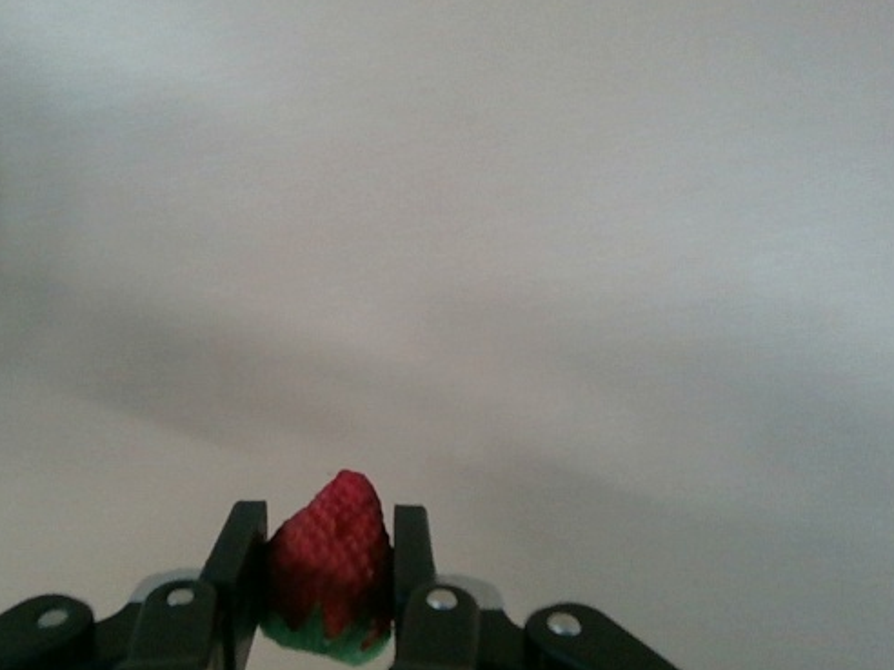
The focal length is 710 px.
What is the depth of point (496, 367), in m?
0.248
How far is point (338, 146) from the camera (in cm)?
23.9
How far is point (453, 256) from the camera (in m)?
0.243
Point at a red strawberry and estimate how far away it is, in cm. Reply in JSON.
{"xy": [327, 560], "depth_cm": 13.6}
